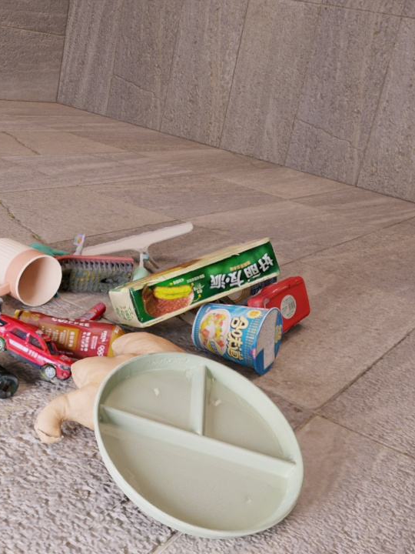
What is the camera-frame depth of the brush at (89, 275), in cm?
119.7
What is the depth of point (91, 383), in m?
0.770
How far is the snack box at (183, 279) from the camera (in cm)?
106.9
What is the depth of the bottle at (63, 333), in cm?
93.5
